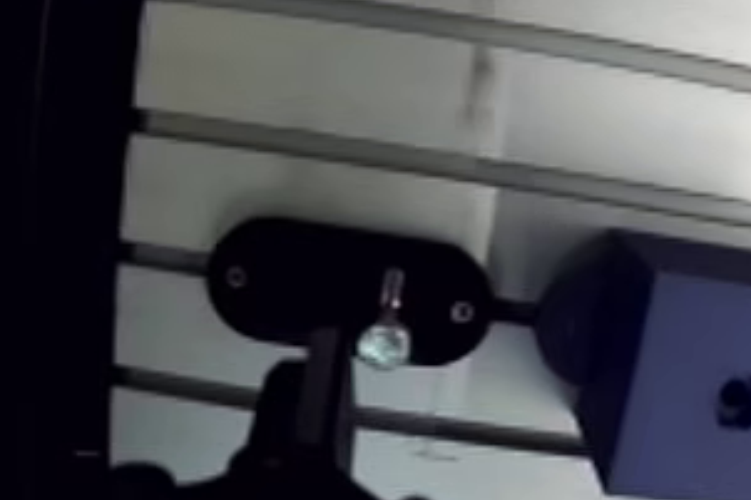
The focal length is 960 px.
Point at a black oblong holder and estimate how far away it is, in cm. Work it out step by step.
Position in the image: (294, 272)
Opposite edges: (206, 269), (494, 313)
Span in the image = √((494 - 206)² + (313 - 269)²) = 291 px
Physical span ≈ 10.5 cm
Depth = focal length × physical span / span in the image = 960 × 10.5 / 291 = 34.6 cm
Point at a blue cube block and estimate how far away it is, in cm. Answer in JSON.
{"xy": [677, 322], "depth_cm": 28.1}
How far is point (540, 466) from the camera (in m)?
0.366
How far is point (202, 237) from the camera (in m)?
0.349
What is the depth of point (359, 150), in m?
0.349
